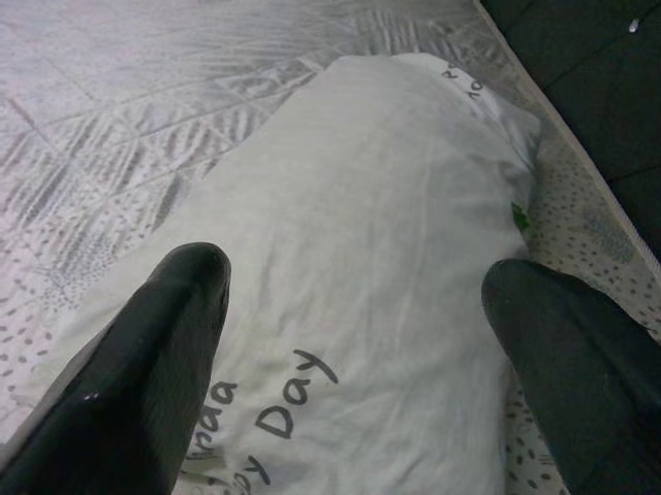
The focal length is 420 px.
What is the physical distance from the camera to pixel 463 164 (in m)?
0.413

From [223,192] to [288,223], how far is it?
81 mm

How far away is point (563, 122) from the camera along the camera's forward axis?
805mm

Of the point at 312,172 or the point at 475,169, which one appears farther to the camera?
the point at 475,169

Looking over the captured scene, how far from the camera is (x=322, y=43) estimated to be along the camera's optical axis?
0.918m

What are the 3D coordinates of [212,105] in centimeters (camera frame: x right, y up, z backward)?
(-20.7, 23.9, -71.0)

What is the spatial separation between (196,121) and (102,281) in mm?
409

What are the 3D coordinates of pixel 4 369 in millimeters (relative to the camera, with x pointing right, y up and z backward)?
(-308, -115, -390)

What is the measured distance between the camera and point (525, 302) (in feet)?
0.288

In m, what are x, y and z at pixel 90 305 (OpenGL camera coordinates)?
(-0.193, -0.047, -0.330)

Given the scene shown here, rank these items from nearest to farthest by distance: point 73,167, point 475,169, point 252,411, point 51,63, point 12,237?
point 252,411, point 475,169, point 12,237, point 73,167, point 51,63

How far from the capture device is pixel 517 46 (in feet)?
3.212

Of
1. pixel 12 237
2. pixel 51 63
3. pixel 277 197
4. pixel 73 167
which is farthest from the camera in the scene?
pixel 51 63

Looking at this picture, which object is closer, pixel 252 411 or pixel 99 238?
pixel 252 411

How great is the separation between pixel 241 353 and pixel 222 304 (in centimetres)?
19.6

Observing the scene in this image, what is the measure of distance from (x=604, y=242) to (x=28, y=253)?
29.61 inches

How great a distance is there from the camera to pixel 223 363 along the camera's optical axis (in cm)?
28.3

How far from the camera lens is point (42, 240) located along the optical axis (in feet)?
1.599

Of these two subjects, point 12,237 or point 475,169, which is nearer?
point 475,169

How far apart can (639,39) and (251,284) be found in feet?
2.377

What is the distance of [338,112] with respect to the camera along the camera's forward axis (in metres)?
0.454

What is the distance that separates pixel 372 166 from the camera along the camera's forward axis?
15.16 inches

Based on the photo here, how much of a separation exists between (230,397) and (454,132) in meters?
0.343
